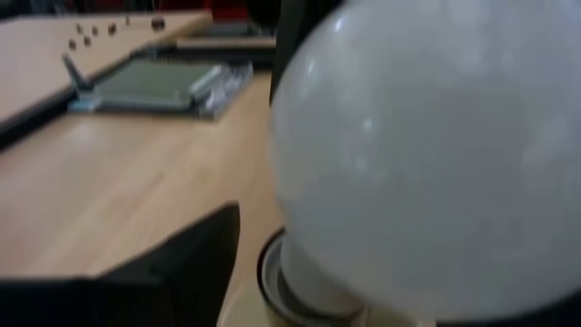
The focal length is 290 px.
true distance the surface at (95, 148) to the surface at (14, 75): 15.0 inches
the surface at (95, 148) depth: 12.3 inches
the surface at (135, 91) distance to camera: 15.1 inches
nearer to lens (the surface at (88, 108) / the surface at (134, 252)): The surface at (134, 252)
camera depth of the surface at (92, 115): 14.8 inches
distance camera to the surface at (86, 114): 14.9 inches
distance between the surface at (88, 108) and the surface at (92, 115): 0.5 inches
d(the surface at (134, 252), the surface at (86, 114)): 10.6 inches
